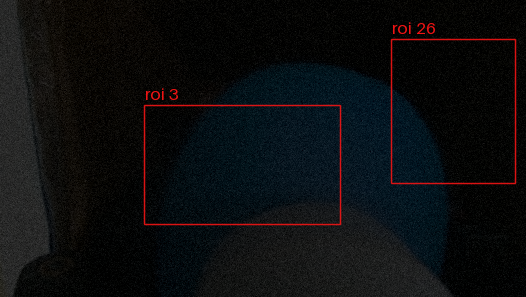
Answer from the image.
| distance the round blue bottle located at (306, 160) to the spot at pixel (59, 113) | 4.6 centimetres |
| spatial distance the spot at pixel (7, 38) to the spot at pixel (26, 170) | 8.5 centimetres |
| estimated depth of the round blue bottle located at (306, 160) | 7.1 centimetres |
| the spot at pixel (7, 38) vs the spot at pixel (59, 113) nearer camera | the spot at pixel (59, 113) |
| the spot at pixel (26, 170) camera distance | 24.2 centimetres |
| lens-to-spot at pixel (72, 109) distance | 6.8 centimetres |
